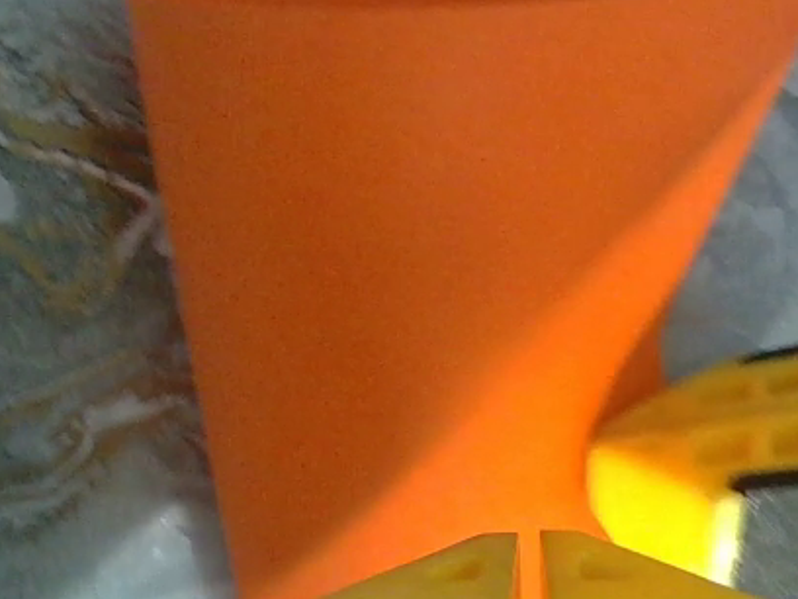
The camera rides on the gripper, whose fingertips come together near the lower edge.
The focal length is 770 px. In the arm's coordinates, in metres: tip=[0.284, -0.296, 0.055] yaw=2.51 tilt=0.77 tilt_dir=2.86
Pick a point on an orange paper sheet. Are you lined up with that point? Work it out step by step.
Orange paper sheet: at (450, 159)
Where the gripper would land if lowered vertically: (381, 481)
Offset right in the image ≈ 0.010 m
Offset up in the image ≈ 0.048 m
Image right, in the arm's axes = (cos(yaw), sin(yaw)) = (cos(2.51), sin(2.51)) = (-0.807, 0.590)
Image up, in the arm's axes = (-sin(yaw), cos(yaw)) = (-0.590, -0.807)
Move = offset right × image right + offset up × image up = 0.010 × (-0.807, 0.590) + 0.048 × (-0.590, -0.807) = (-0.036, -0.033) m
Goal = tip + move = (0.284, -0.296) + (-0.036, -0.033) = (0.248, -0.329) m
Length of the move = √((-0.036)² + (-0.033)²) = 0.049 m
Lined up (within 0.02 m)? 0.049 ≥ 0.02, so no
